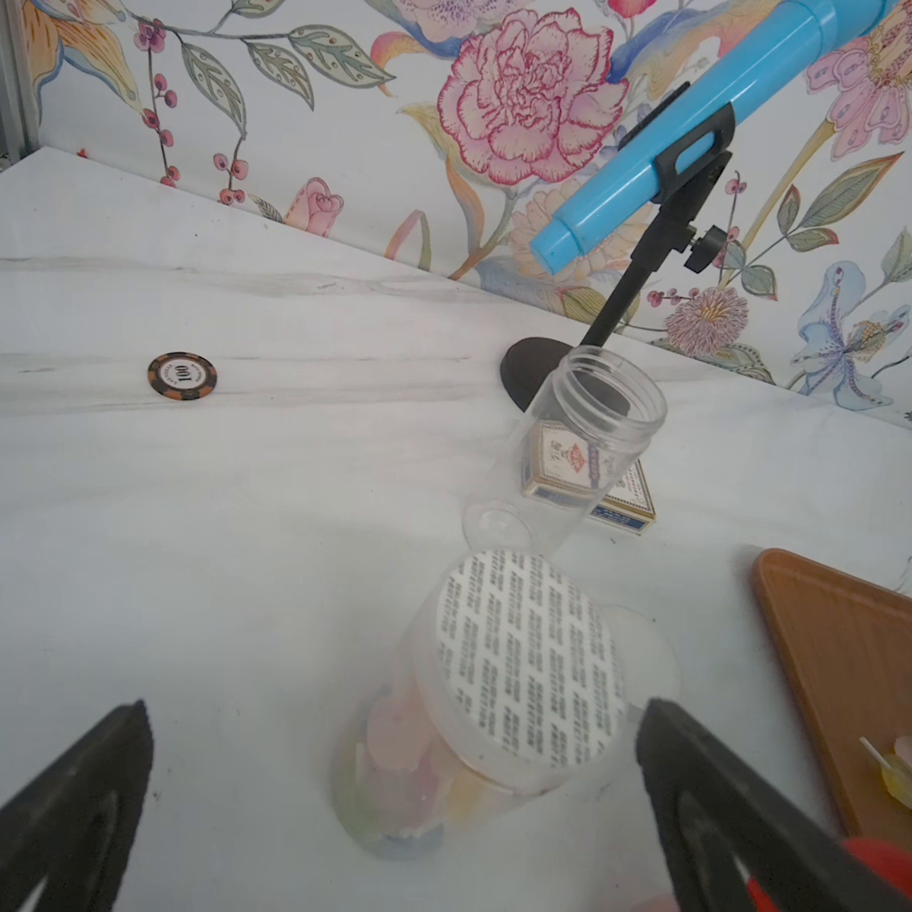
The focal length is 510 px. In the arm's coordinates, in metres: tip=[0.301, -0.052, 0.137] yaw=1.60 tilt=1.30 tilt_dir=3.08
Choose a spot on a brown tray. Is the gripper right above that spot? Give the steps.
Brown tray: at (905, 672)
Going straight down, the gripper lands at: (286, 870)
Error right in the image ~ 0.387 m
Error up in the image ~ 0.110 m
Image right, in the arm's axes = (cos(yaw), sin(yaw)) = (cos(1.60), sin(1.60)) = (-0.029, 1.000)
Image up, in the arm's axes = (-sin(yaw), cos(yaw)) = (-1.000, -0.029)
Move = error right * image right + error up * image up = 0.387 * (-0.029, 1.000) + 0.110 * (-1.000, -0.029) = (-0.121, 0.384) m
Target = tip + move = (0.301, -0.052) + (-0.121, 0.384) = (0.180, 0.332) m
Distance to move = sqrt((-0.121)**2 + 0.384**2) = 0.403 m
Lined up (within 0.02 m)? 0.403 >= 0.02, so no
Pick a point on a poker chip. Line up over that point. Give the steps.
Poker chip: at (180, 375)
Going straight down, the gripper lands at: (286, 870)
Error right in the image ~ -0.102 m
Error up in the image ~ 0.227 m
Image right, in the arm's axes = (cos(yaw), sin(yaw)) = (cos(1.60), sin(1.60)) = (-0.029, 1.000)
Image up, in the arm's axes = (-sin(yaw), cos(yaw)) = (-1.000, -0.029)
Move = error right * image right + error up * image up = -0.102 * (-0.029, 1.000) + 0.227 * (-1.000, -0.029) = (-0.224, -0.109) m
Target = tip + move = (0.301, -0.052) + (-0.224, -0.109) = (0.077, -0.161) m
Distance to move = sqrt((-0.224)**2 + (-0.109)**2) = 0.249 m
Lined up before moving (within 0.02 m)? 0.249 >= 0.02, so no
